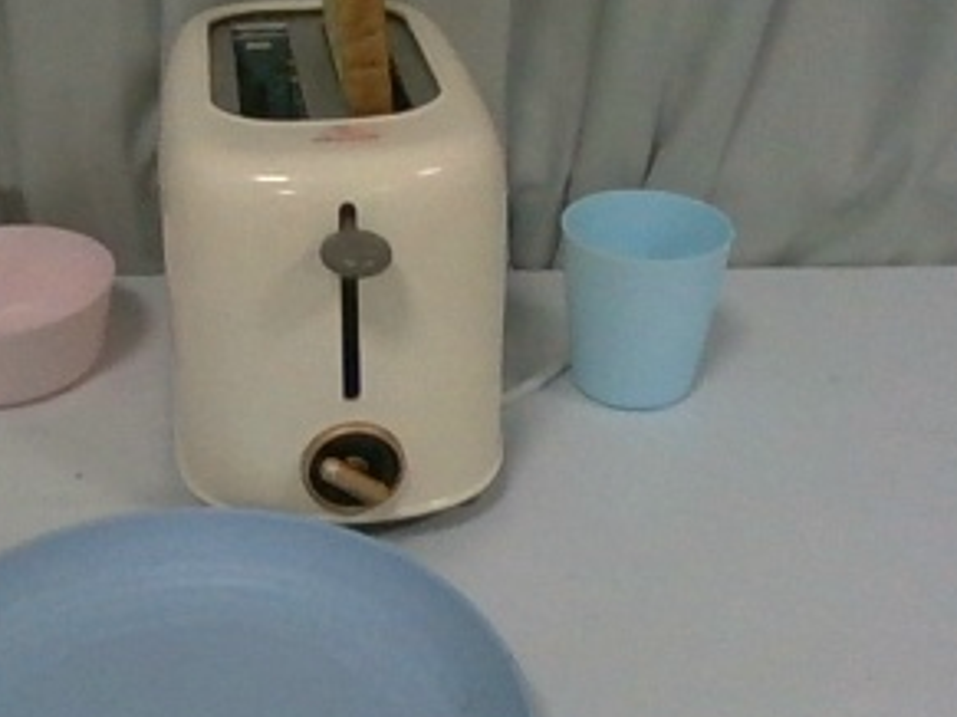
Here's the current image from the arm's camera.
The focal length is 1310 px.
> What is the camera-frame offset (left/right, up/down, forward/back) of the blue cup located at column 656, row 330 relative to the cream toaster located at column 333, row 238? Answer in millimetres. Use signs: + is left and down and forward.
-146, 29, 135
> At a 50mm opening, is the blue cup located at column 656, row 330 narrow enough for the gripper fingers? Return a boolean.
false
